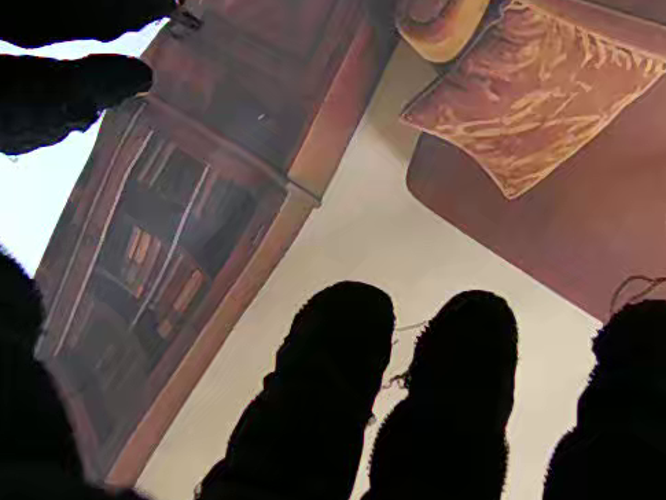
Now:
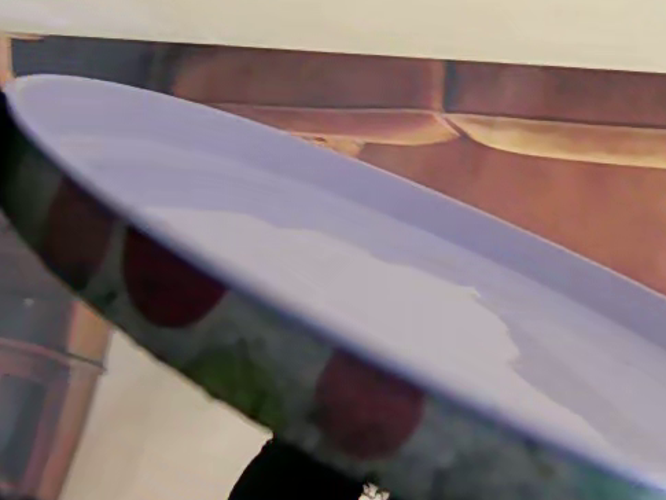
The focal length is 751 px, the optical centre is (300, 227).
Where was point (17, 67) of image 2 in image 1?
out of view
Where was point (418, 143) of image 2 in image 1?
out of view
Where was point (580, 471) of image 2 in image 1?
moved
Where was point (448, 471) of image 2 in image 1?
moved
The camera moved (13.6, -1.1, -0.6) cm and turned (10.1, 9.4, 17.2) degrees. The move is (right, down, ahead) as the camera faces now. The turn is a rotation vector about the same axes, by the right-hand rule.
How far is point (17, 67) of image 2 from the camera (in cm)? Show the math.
Match in image 1: out of view, so can't triangulate
Depth ~ 96.3 cm
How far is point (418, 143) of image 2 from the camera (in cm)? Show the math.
Match in image 1: out of view, so can't triangulate
Depth ~ 78.8 cm
